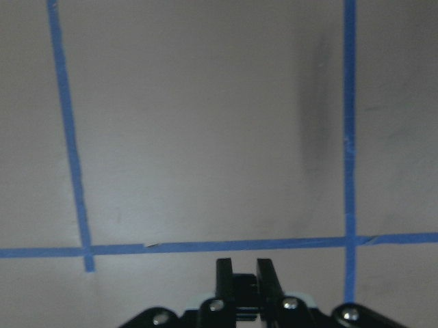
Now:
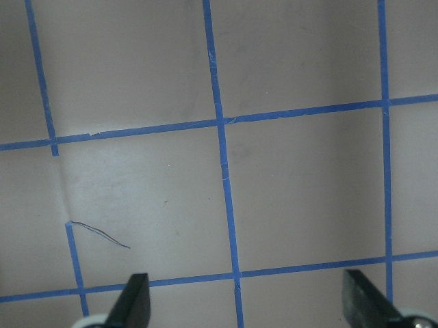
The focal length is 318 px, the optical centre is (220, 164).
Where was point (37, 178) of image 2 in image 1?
[61, 301]
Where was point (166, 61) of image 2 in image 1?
[275, 146]
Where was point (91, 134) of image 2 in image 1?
[146, 246]
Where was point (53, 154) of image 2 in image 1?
[87, 270]
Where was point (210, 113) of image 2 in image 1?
[336, 228]
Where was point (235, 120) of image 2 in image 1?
[374, 241]
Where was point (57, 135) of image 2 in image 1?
[93, 243]
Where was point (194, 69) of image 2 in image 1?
[319, 160]
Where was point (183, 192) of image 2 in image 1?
out of view
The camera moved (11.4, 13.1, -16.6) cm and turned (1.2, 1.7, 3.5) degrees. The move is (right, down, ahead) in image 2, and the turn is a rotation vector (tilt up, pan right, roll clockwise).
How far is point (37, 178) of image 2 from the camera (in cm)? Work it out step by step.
Match in image 1: (61, 301)
Lens distortion: small
With the camera's turn undone = (61, 301) rotated by (-1.2, -1.7, -3.5) degrees = (57, 321)
Shift in y = 321 - 178 = 143 px
Pixels from centre = 321 - 164 = 157 px
Depth = (focal length * move down - pixels from centre * move ahead) / shift = (318 * 13.1 - 157 * (-16.6)) / 143 = (4165.8 - (-2606.2)) / 143 = 6772 / 143 = 47.4 cm
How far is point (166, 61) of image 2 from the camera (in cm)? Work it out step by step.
Match in image 1: (275, 146)
Lens distortion: small
With the camera's turn undone = (275, 146) rotated by (-1.2, -1.7, -3.5) degrees = (264, 150)
Shift in x = 264 - 166 = 98 px
Pixels from centre = 264 - 220 = 44 px
Depth = (focal length * move right - pixels from centre * move ahead) / shift = (318 * 11.4 - 44 * (-16.6)) / 98 = (3625.2 - (-730.4)) / 98 = 4355.6 / 98 = 44.4 cm
